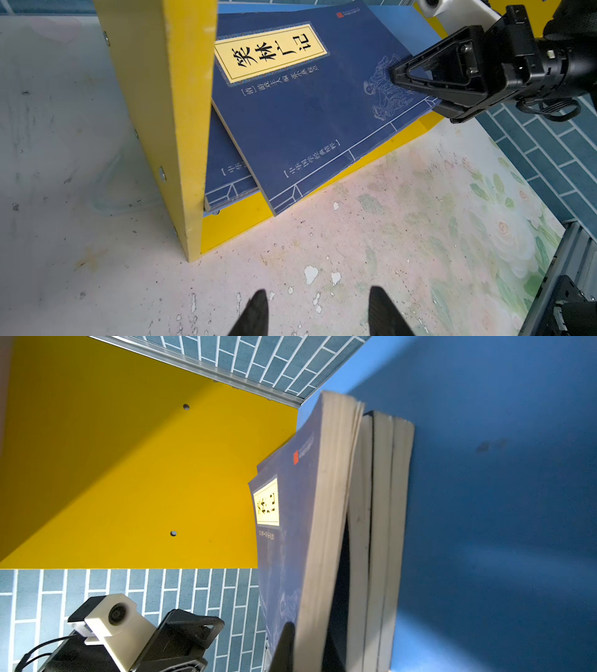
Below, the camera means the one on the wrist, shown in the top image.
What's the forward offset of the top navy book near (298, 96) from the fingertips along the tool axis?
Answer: I'd say 13.1 cm.
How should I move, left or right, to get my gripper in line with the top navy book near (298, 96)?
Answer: Confirmed: left.
